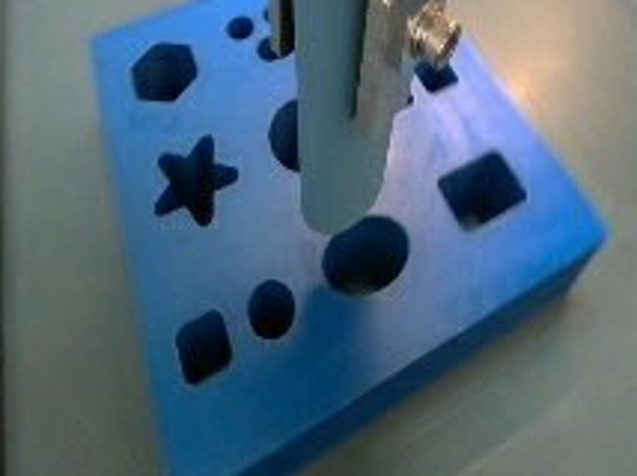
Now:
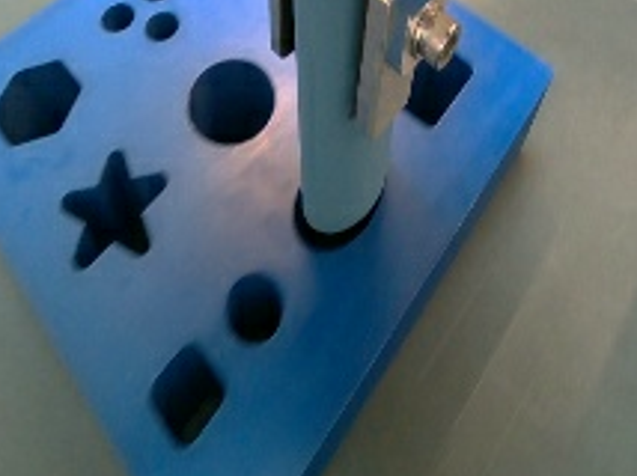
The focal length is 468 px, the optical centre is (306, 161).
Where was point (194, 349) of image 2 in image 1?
[220, 316]
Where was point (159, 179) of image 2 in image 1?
[233, 172]
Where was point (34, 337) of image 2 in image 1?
[119, 247]
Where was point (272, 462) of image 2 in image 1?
[247, 432]
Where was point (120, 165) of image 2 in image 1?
[209, 147]
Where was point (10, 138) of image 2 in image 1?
[138, 93]
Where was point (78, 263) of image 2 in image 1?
[158, 210]
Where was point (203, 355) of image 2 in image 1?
[225, 324]
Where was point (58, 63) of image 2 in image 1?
[186, 48]
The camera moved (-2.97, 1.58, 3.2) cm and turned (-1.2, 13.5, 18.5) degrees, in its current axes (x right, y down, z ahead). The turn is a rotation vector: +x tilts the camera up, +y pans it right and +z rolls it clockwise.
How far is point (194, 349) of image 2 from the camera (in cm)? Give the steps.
Match in image 1: (220, 316)
Lens distortion: small, but non-square pixels can throw off triangulation
Estimated depth ≈ 17.6 cm
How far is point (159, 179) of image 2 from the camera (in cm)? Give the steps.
Match in image 1: (233, 172)
Lens distortion: small
Without the rotation = (233, 172) rotated by (1.2, -13.5, -18.5) degrees = (122, 205)
Shift in x = 122 - 159 = -37 px
Pixels from centre = 122 - 306 = -184 px
Depth = (focal length · move right - pixels from centre · move ahead) / shift = (468 · (-2.97) - (-184) · 3.2) / (-37) = (-1389.96 - (-588.8)) / (-37) = -801.16 / (-37) = 21.7 cm
